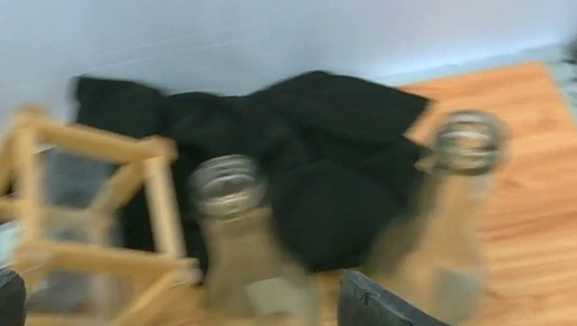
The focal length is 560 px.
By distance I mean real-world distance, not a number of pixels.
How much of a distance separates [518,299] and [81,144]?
0.402 meters

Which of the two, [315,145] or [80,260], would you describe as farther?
[315,145]

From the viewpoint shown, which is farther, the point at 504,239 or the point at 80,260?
the point at 504,239

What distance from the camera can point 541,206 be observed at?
579 mm

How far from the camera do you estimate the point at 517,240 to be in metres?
0.560

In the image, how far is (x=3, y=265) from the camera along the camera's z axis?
414 mm

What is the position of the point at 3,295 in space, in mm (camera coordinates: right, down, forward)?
(-67, 31, 121)

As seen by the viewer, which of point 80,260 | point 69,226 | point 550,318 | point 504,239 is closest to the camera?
point 80,260

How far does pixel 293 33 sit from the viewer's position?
24.88 inches

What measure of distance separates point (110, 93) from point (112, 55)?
4.1 cm

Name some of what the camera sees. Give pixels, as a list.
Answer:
- clear bottles (257, 295)

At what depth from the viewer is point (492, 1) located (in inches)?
25.51

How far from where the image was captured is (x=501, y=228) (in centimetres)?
56.8

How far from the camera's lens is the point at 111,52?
605 millimetres

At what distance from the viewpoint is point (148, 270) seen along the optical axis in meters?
0.370

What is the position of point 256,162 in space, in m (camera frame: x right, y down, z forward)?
(-0.033, 0.000, 0.555)

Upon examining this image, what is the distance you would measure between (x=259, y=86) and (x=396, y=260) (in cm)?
35.3

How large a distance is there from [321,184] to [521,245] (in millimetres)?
199
